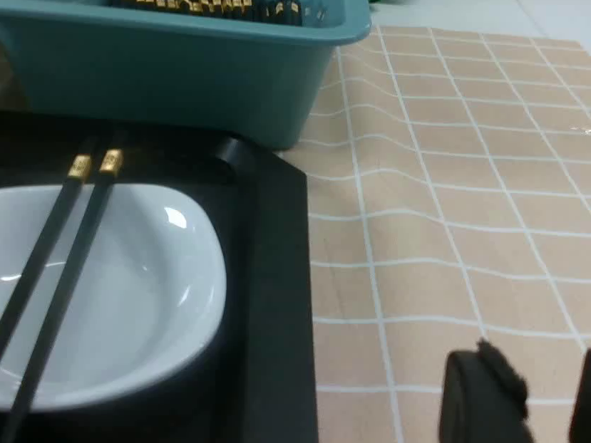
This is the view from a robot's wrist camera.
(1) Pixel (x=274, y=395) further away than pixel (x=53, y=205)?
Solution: No.
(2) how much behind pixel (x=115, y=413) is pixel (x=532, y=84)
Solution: 0.29 meters.
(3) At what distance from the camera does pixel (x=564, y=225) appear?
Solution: 0.39 meters or so.
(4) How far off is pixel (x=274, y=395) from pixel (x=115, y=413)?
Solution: Roughly 0.07 meters.
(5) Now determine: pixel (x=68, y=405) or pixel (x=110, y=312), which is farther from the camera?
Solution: It's pixel (x=110, y=312).
